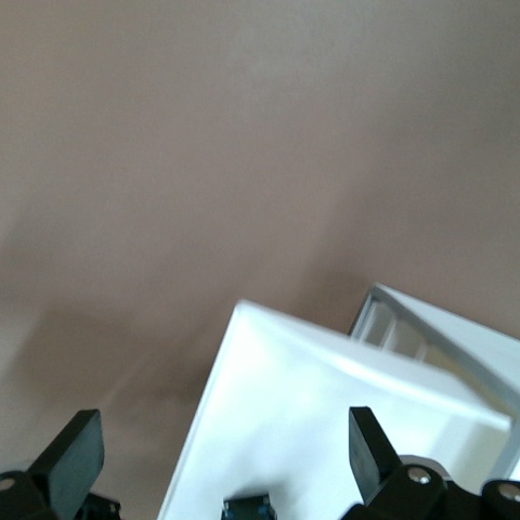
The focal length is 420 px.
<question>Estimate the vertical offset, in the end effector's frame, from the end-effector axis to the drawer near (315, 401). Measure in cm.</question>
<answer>5 centimetres down</answer>
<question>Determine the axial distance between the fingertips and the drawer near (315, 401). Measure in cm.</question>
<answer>About 11 centimetres</answer>
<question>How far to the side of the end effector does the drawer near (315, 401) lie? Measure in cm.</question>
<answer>5 centimetres right</answer>
